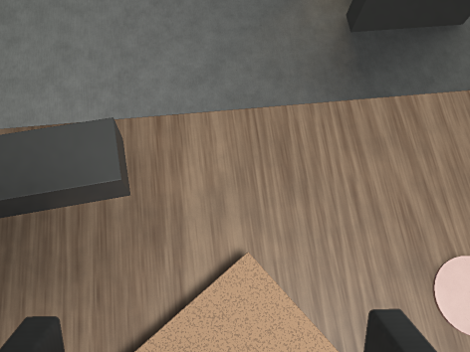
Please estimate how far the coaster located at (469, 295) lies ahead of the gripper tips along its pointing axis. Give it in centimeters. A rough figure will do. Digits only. 27
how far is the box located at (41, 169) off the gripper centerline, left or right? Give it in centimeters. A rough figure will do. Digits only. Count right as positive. -18
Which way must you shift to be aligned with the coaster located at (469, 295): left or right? right
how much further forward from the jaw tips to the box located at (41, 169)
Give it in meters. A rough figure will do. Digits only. 0.30
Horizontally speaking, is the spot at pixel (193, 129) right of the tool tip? nope
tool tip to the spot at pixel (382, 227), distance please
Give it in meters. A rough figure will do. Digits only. 0.38
